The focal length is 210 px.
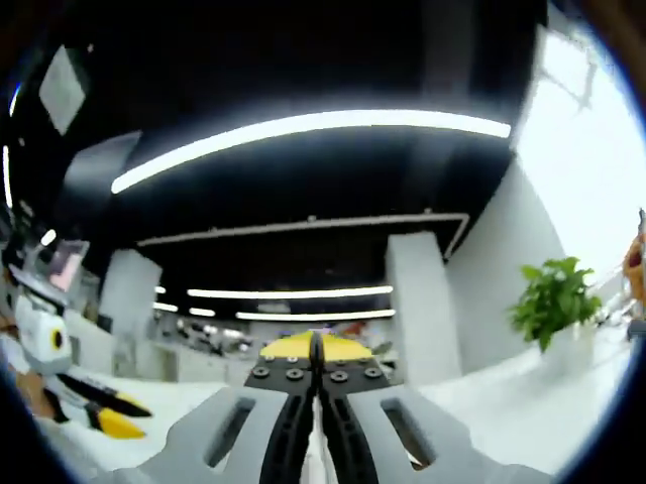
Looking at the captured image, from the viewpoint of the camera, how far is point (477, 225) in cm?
246.0

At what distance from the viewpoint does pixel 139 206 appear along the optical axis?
2751 mm

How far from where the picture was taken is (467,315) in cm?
266.1

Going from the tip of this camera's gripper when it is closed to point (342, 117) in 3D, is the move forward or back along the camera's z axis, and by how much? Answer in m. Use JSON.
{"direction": "forward", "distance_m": 1.348}

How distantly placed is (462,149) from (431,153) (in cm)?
42.9

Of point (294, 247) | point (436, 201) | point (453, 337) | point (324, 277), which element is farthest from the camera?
point (324, 277)

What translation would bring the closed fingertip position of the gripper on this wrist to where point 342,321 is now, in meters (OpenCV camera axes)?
(0.548, 1.852, 4.778)

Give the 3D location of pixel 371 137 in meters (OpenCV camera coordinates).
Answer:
(0.550, -1.095, 2.015)

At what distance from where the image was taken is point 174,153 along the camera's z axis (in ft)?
5.546

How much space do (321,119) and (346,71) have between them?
548 millimetres

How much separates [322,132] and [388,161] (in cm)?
82.1

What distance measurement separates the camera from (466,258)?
2820 millimetres

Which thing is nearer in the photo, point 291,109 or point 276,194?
point 291,109

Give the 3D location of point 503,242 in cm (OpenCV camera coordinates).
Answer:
(220.0, 0.6, 187.2)

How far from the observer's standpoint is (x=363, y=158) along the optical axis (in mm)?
2246

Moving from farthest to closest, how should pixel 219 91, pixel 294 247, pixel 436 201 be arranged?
pixel 294 247, pixel 436 201, pixel 219 91

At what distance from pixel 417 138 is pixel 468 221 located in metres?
1.665

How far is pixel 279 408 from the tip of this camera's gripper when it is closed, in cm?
8.0

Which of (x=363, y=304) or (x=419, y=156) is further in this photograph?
(x=363, y=304)

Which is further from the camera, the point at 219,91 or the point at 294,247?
the point at 294,247

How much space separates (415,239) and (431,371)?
73.28 inches

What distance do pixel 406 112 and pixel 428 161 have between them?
3.314 ft

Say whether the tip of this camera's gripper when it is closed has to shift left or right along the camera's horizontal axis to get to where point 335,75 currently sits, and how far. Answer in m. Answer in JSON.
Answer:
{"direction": "right", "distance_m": 0.129}

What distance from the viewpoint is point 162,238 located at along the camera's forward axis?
3276 mm

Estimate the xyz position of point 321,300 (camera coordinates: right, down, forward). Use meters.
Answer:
(0.051, 1.449, 5.137)

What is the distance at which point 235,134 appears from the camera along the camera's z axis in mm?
1608

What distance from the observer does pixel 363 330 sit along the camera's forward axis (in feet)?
15.719
